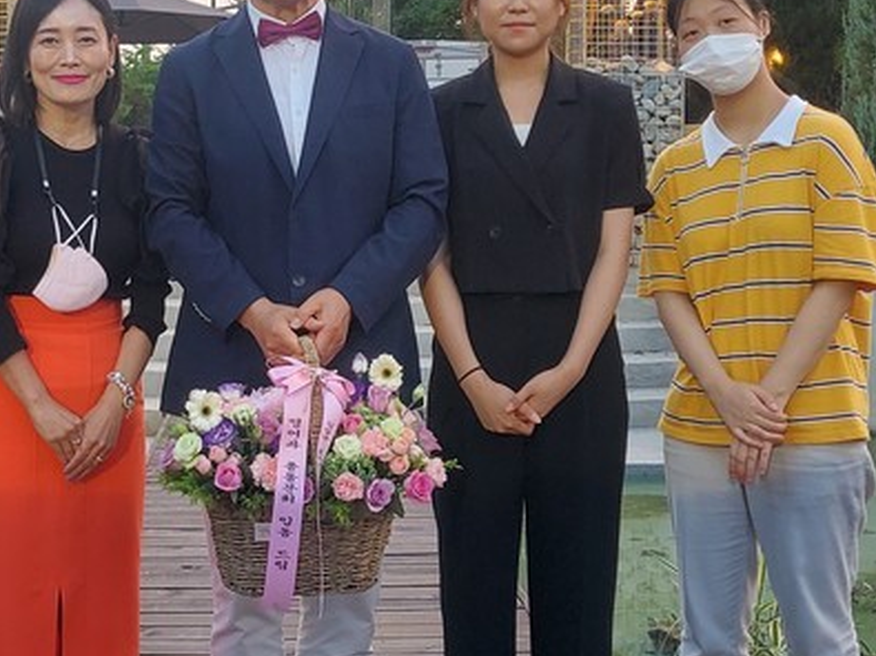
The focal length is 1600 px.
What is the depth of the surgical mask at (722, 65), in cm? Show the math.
Endpoints: (679, 66), (764, 66)
Physical size ≈ 14.8 cm
Size in pixels = 764 - 679 = 85 px
Distance from the camera = focal length * physical size / size in pixels = 1600 * 14.8 / 85 = 278.6 cm
